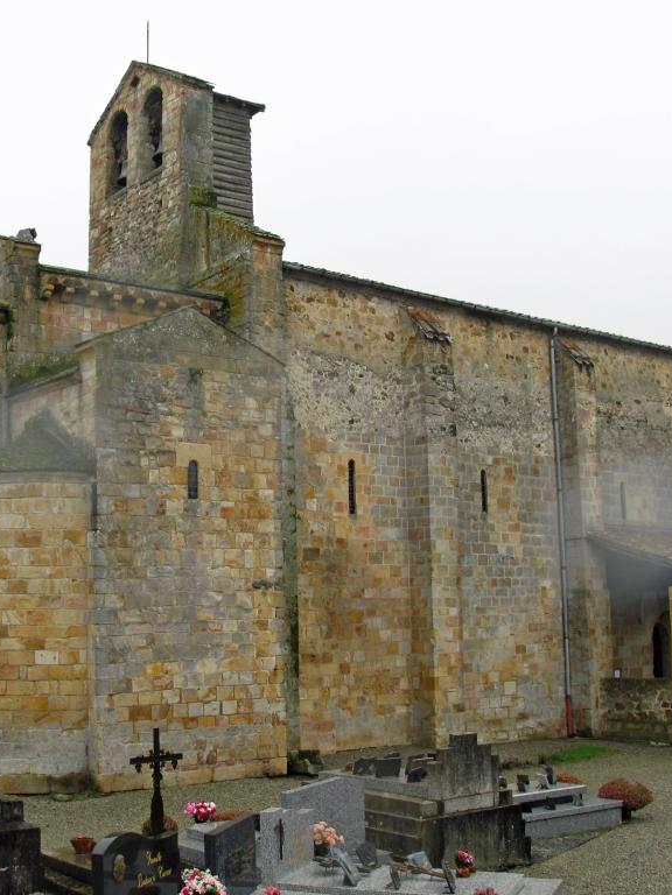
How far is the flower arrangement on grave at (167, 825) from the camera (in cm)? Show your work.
Endpoints: (142, 827), (177, 823)
True span ≈ 34.8 cm
Span in pixels = √((177 − 142)² + (827 − 823)²) = 35 px
Focal length ≈ 1080 px
Distance = focal length × true span / span in pixels = 1080 × 34.8 / 35 = 1073.8 cm
